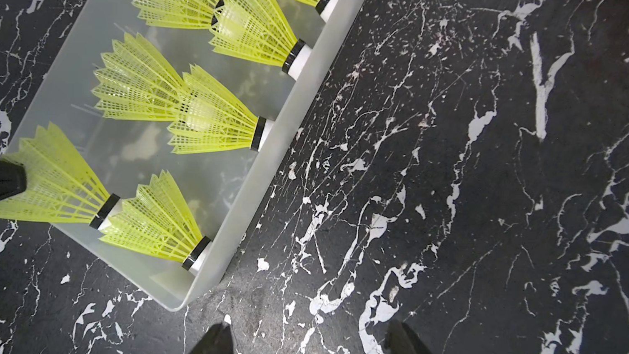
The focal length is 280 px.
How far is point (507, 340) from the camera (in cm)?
20.9
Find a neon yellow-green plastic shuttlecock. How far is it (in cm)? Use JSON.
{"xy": [153, 227], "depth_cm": 19.4}
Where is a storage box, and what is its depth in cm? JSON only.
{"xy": [223, 180], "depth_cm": 24.1}
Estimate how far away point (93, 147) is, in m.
0.256
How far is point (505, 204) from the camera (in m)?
0.216
